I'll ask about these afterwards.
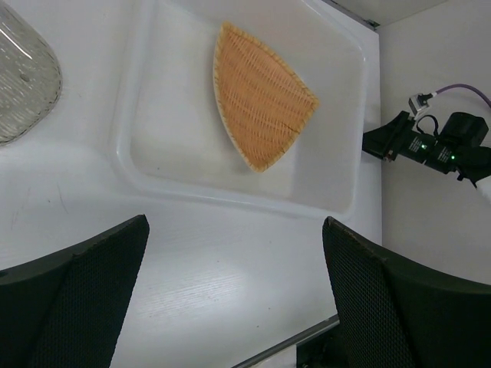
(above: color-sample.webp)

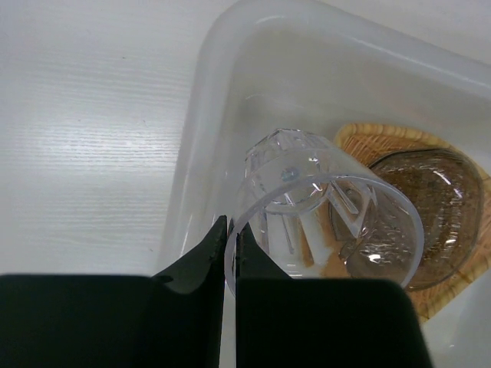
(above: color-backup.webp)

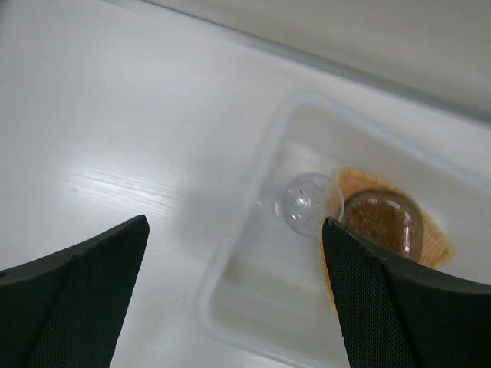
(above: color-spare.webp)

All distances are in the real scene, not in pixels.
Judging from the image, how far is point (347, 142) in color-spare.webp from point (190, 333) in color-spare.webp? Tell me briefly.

It's about 364mm.

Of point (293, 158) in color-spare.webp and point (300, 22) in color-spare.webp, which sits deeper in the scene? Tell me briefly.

It would be point (293, 158) in color-spare.webp.

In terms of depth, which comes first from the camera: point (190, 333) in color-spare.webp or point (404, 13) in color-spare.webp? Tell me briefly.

It's point (404, 13) in color-spare.webp.

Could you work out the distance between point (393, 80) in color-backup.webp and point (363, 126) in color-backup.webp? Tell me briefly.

approx 46mm

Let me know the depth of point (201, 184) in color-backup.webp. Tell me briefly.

Estimated at 292mm.

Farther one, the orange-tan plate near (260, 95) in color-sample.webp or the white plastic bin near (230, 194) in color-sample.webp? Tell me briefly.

The orange-tan plate is the farther one.

